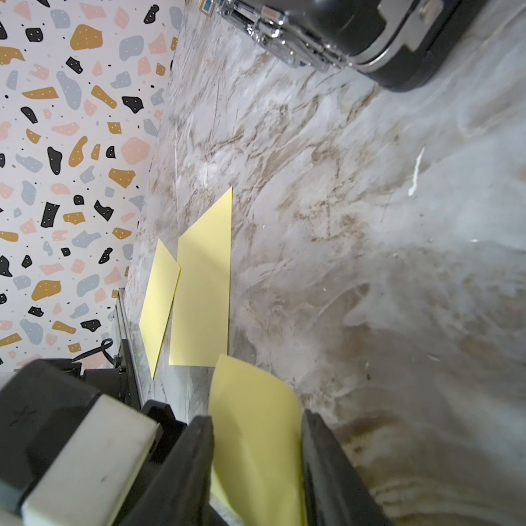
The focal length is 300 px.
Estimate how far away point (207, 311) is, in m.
0.270
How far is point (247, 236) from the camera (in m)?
0.229
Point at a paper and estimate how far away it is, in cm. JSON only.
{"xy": [200, 313], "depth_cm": 28.4}
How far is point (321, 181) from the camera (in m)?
0.167
